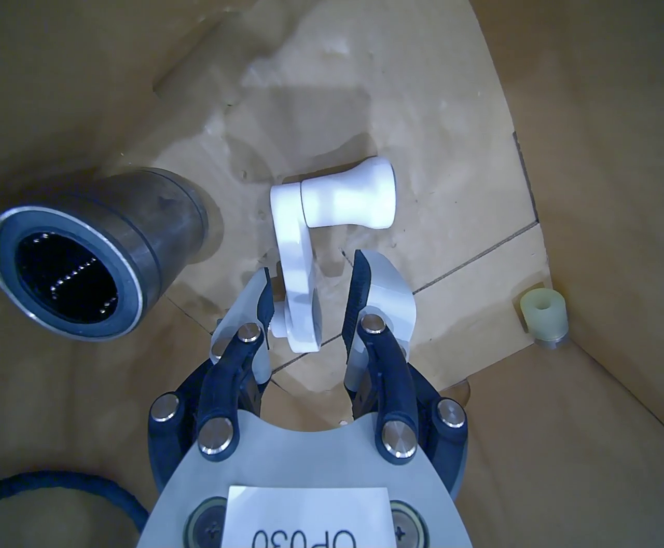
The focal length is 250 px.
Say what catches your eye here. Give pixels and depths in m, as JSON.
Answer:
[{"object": "white crank handle", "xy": [343, 200], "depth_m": 0.111}, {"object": "hollow bore", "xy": [99, 248], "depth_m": 0.076}, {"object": "small yellowish cap", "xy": [543, 311], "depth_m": 0.160}]

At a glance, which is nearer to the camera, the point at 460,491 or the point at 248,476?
the point at 248,476

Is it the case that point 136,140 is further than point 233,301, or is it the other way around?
point 233,301

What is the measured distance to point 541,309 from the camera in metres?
0.163

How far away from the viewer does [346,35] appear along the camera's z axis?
0.336 ft

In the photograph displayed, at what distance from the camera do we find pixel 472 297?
0.173 metres

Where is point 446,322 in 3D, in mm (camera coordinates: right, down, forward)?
(101, 39, 184)

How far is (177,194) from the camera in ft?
0.388

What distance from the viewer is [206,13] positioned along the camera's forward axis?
84mm

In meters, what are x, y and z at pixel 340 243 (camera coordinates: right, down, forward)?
(0.016, -0.016, 0.150)

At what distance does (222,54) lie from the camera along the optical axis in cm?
10.3

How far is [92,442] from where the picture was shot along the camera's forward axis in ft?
0.334

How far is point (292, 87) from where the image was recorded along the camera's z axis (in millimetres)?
111

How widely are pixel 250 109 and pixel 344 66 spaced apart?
0.048 m

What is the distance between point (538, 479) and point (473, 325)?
0.105 metres

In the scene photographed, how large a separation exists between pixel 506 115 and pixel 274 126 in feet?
0.394

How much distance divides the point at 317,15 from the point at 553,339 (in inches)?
9.60

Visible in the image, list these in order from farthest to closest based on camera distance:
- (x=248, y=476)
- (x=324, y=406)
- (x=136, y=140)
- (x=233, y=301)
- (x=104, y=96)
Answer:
(x=324, y=406)
(x=233, y=301)
(x=136, y=140)
(x=104, y=96)
(x=248, y=476)
